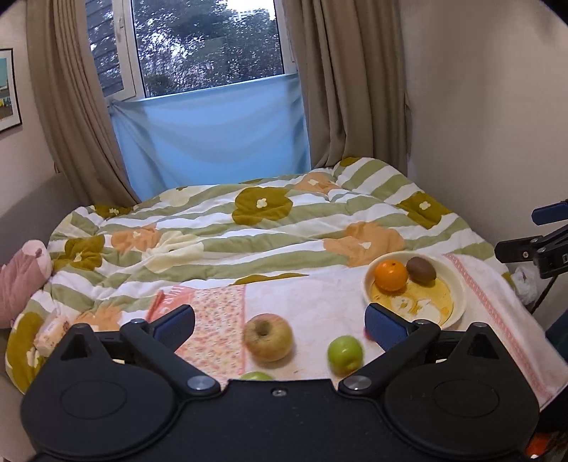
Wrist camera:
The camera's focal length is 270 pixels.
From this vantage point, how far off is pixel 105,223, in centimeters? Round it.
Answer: 114 cm
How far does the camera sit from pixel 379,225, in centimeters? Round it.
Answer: 93 cm
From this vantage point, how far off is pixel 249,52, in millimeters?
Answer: 1224 mm
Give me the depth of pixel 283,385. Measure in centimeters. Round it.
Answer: 6 cm
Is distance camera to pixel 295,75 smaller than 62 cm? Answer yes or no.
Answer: no
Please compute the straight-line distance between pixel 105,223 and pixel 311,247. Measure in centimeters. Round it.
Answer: 103 cm
